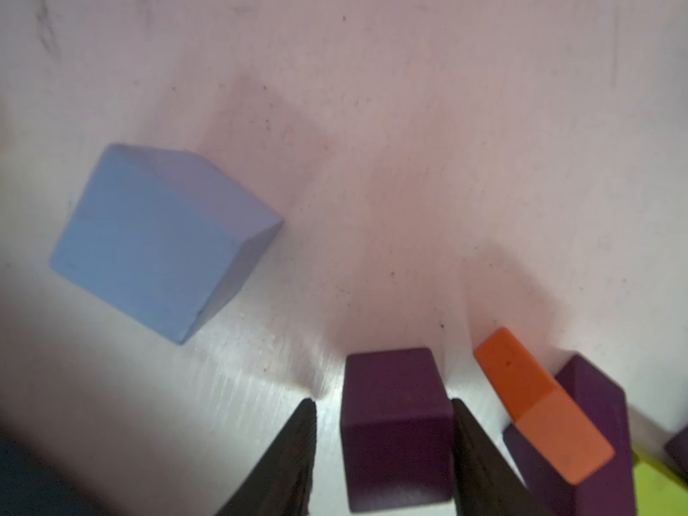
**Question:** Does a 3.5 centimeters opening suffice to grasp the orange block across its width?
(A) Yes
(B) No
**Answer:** (A)

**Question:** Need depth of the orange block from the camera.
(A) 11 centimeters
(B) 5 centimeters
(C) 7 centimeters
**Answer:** (C)

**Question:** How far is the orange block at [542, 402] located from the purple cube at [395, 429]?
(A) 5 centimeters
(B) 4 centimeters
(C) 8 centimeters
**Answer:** (B)

